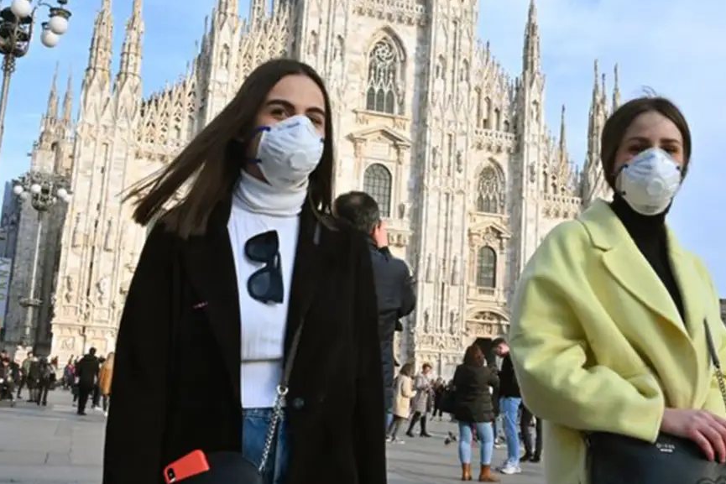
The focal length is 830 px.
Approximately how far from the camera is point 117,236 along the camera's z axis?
29.5 metres

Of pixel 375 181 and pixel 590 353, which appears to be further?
pixel 375 181

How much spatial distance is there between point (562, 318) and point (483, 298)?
1275 inches

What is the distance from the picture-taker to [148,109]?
102ft

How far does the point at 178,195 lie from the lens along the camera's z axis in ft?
7.48

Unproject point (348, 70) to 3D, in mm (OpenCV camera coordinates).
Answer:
(-560, -6853, 33182)

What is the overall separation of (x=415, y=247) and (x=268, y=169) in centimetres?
3082

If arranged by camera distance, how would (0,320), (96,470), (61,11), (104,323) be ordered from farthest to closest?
(0,320)
(104,323)
(61,11)
(96,470)

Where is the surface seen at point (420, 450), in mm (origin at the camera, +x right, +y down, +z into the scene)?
(822, 3002, 11862)

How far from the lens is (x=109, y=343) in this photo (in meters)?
28.9

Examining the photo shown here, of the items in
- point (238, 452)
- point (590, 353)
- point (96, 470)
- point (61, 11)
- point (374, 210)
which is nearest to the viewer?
point (238, 452)

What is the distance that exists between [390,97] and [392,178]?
11.1 feet

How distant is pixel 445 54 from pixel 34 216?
19068mm

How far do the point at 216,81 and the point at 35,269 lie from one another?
31.4 ft

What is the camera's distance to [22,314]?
35369mm

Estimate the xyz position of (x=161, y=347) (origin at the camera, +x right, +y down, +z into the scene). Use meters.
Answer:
(-0.43, 0.23, 1.80)

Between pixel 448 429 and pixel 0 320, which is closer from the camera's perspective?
pixel 448 429

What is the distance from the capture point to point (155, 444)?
173 centimetres

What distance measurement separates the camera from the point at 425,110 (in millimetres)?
33453

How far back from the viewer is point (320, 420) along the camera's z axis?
1841 mm

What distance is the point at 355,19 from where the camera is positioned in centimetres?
3350

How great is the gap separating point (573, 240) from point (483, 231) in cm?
3260

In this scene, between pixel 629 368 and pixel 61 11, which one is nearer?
pixel 629 368
